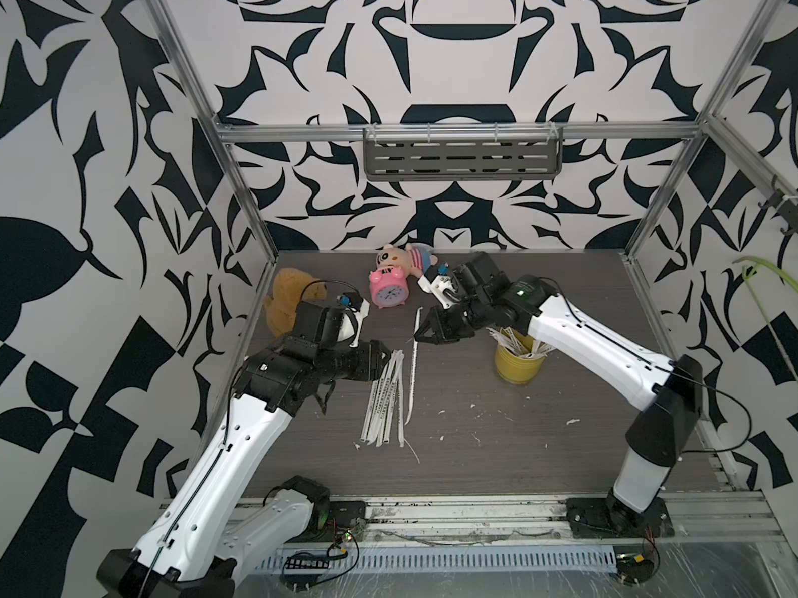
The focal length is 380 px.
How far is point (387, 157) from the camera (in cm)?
102.1
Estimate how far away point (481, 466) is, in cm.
82.7
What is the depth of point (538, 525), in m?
0.756
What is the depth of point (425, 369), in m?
0.968
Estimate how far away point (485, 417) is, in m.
0.898
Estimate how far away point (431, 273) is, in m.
0.714
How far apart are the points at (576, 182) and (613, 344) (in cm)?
71.9
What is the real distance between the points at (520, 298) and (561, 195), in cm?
68.7
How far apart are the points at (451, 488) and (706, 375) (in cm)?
69.0
